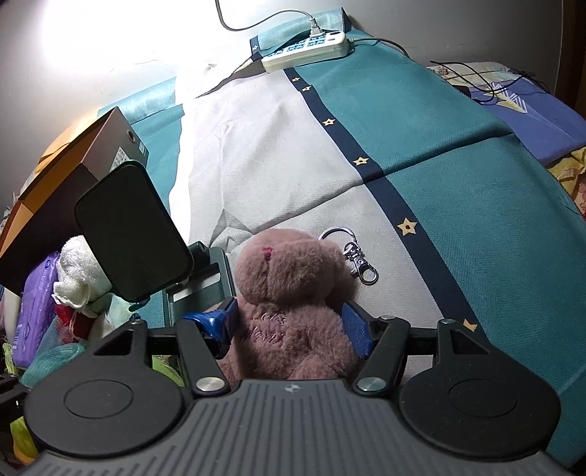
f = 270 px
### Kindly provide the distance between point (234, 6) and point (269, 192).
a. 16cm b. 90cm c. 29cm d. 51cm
d.

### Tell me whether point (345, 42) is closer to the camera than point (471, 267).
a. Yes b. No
b.

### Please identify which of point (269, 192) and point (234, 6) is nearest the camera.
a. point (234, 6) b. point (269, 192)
b.

